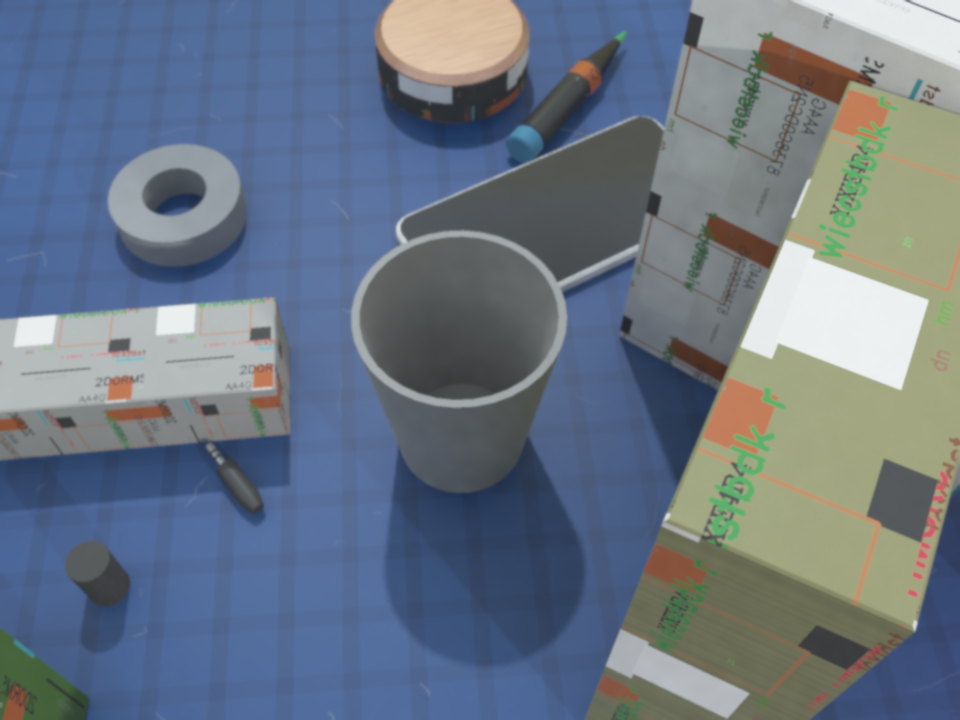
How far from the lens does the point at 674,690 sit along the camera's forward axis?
30.3 centimetres

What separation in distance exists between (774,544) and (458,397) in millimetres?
254

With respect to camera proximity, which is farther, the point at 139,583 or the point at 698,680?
the point at 139,583

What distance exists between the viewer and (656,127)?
0.55m

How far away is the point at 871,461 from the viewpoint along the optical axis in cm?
22.7

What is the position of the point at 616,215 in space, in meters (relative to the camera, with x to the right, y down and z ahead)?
(0.070, -0.074, 0.512)

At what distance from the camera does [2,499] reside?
0.43 meters

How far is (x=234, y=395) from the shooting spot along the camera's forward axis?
41.8 centimetres

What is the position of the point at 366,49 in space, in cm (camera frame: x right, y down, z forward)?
(-6.7, -18.3, 59.0)

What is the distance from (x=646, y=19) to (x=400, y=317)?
302 mm

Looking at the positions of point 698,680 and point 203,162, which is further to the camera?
point 203,162

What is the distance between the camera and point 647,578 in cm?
24.7

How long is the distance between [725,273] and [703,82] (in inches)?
3.52

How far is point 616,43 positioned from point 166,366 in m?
0.32

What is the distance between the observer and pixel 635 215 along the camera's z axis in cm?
51.2

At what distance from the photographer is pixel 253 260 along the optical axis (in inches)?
19.88

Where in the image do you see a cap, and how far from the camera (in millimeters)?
(97,573), 386 millimeters

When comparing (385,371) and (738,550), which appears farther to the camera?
(385,371)
